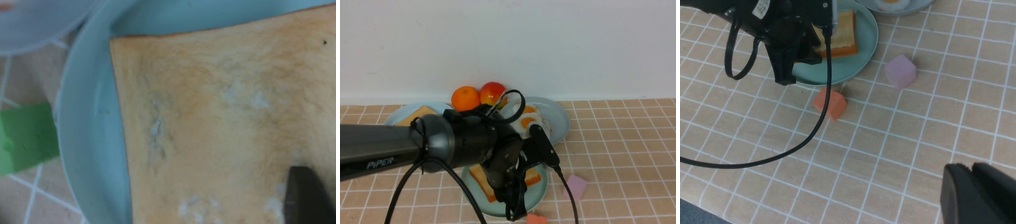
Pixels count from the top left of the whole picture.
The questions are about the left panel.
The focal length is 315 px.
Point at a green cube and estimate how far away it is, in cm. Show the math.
Pixel: (21, 138)
Edge pixels: (15, 107), (25, 169)
Span in the image = √((25 − 15)² + (169 − 107)²) = 63 px
Physical span ≈ 3.4 cm
Distance = focal length × physical span ÷ span in the image = 315 × 3.4 ÷ 63 = 17.0 cm
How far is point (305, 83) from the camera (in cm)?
11.8
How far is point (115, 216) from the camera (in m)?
0.184
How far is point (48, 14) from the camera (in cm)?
18.7
